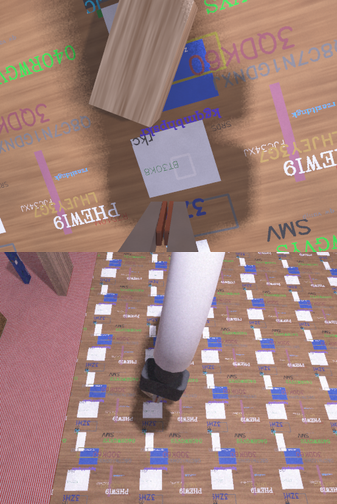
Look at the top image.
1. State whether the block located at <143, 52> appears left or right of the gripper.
left
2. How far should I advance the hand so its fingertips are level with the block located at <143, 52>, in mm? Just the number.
34
